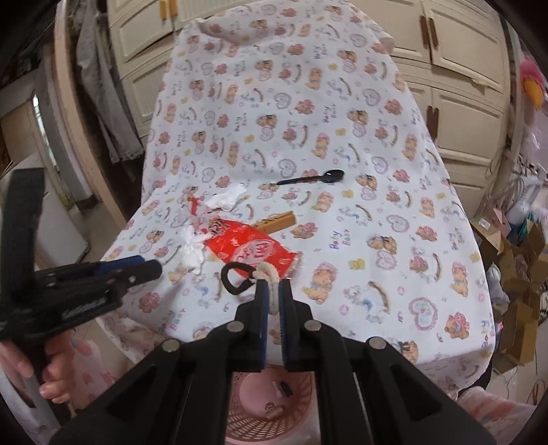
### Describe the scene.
A white sheet printed with colourful bears is draped over a surface, with a few small items scattered on it. A black gripper reaches in from the bottom, above a pink container, and a hand is visible at the left. Cream-coloured cabinets stand in the background.

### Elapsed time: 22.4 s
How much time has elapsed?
22.4 s

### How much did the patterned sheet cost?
Can't tell from the photo.

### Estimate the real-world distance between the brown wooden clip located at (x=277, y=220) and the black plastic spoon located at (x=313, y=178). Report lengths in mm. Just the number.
123

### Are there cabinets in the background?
Yes, there are cream-coloured cabinets behind the sheet.

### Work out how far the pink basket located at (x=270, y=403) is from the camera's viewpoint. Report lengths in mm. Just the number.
404

